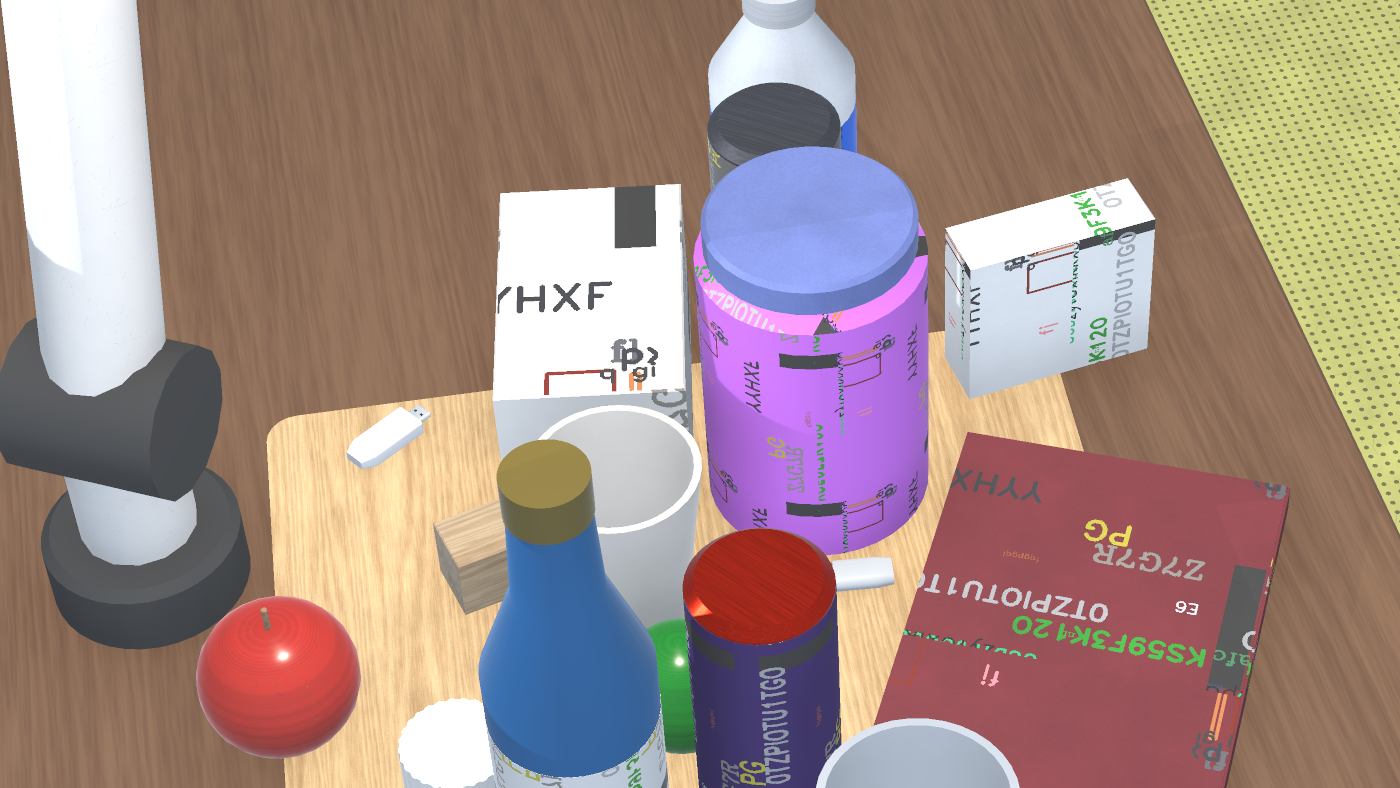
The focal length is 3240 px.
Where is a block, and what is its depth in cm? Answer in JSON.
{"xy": [474, 556], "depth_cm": 127.1}
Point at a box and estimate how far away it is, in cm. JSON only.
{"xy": [590, 307], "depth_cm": 130.0}
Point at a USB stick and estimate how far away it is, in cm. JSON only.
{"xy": [863, 573], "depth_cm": 128.3}
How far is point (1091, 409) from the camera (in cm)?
135.1
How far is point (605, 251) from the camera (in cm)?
132.3
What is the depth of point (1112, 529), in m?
1.285
